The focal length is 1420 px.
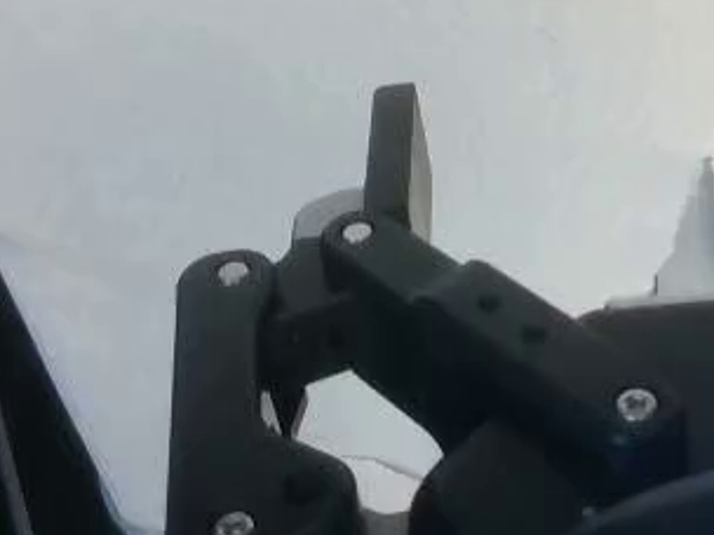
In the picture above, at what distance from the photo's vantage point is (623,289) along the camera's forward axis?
0.744 meters

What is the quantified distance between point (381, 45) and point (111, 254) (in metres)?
0.202

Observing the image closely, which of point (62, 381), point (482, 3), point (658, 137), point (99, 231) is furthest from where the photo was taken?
point (62, 381)

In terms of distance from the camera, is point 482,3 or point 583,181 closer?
point 482,3

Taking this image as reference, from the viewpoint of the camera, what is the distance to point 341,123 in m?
0.681

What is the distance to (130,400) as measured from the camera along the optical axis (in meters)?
0.849

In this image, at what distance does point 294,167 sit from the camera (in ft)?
2.309

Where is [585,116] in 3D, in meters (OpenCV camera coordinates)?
(0.108, -0.071, 0.665)

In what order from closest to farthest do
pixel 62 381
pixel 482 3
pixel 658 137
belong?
1. pixel 482 3
2. pixel 658 137
3. pixel 62 381

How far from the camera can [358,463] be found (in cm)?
86.4

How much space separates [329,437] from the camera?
2.827 feet

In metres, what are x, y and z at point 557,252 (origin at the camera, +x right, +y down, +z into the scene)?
(0.104, -0.008, 0.731)

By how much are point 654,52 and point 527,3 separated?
0.207 feet

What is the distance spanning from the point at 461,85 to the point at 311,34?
0.239 ft

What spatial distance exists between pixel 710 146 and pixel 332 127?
181 millimetres

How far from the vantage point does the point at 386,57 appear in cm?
65.1

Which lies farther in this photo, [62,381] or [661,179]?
[62,381]

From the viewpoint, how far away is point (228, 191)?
71.9 cm

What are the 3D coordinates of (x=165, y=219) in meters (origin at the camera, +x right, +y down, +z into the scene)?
(-0.097, -0.024, 0.737)

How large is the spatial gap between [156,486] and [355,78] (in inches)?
14.09

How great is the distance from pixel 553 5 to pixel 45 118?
24.8 cm

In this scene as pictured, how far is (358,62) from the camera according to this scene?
654 millimetres
